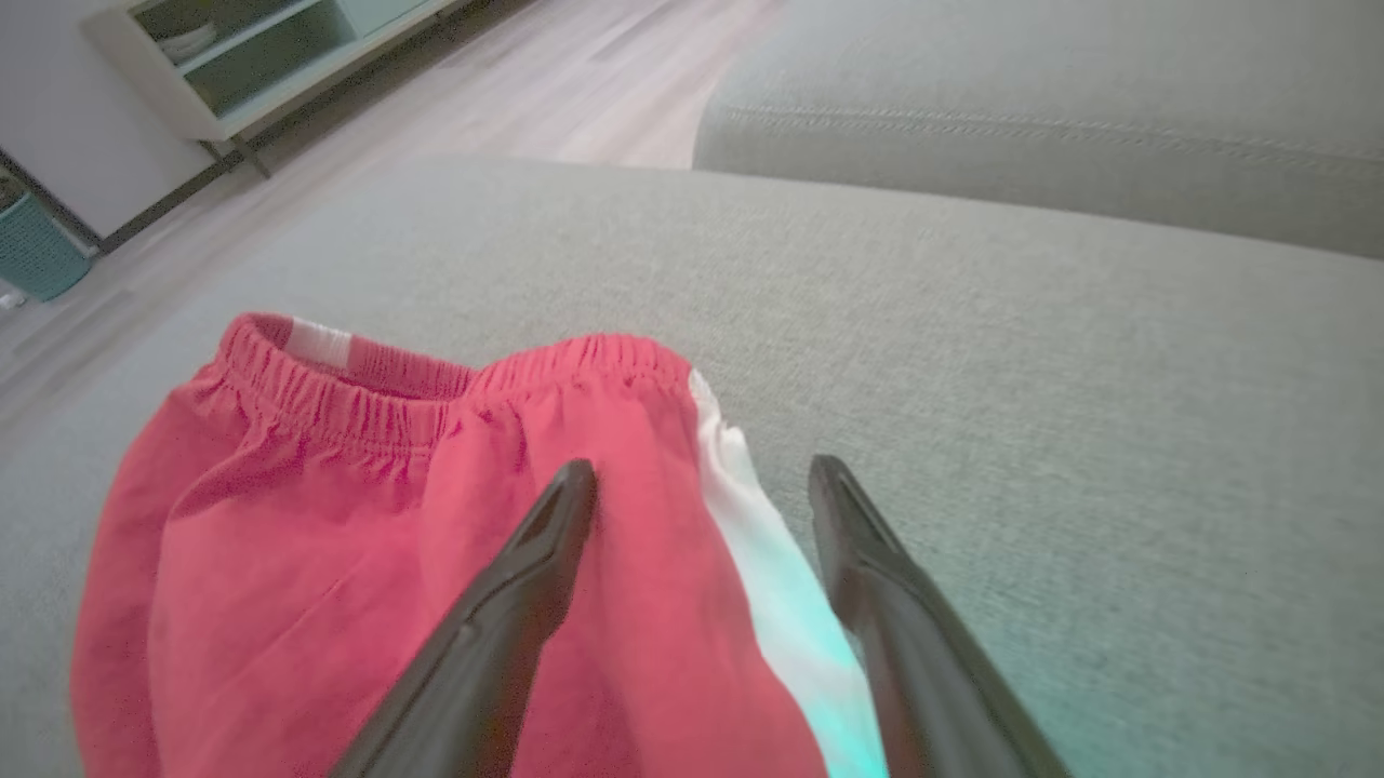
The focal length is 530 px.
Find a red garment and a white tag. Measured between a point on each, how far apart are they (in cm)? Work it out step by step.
Red garment: pixel (324, 490), depth ≈ 14.6 cm
White tag: pixel (319, 344), depth ≈ 16.2 cm
Difference across the image ≈ 4.5 cm
Depth difference = 16.2 - 14.6 = 1.6 cm
Straight-line distance = √(difference across the image² + depth difference²) = √(4.5² + 1.6²) = 4.8 cm
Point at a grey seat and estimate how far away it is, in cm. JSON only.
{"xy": [1170, 111], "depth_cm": 29.3}
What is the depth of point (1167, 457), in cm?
13.7
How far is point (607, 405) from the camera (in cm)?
11.5
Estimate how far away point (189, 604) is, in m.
0.12
